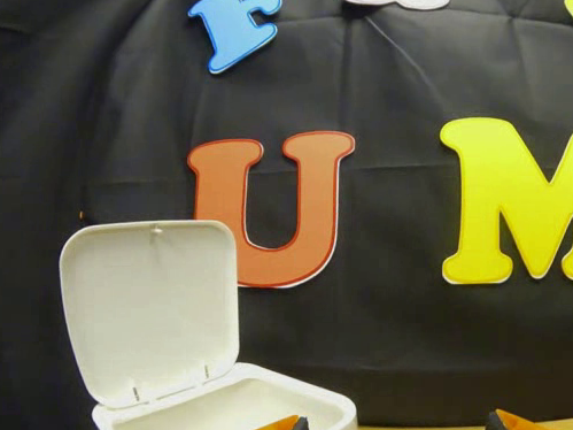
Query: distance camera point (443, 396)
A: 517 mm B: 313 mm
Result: A: 517 mm
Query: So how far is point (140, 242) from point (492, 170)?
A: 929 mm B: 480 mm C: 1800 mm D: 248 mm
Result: B: 480 mm
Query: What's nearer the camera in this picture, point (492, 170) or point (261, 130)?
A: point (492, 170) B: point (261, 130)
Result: A: point (492, 170)
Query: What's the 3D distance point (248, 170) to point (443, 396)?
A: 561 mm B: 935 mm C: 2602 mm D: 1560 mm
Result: A: 561 mm
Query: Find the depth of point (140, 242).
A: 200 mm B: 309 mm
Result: B: 309 mm
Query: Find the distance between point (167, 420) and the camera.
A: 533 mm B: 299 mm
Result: B: 299 mm
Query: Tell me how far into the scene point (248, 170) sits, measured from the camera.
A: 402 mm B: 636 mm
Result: B: 636 mm
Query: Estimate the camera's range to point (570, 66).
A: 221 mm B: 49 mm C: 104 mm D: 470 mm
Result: D: 470 mm
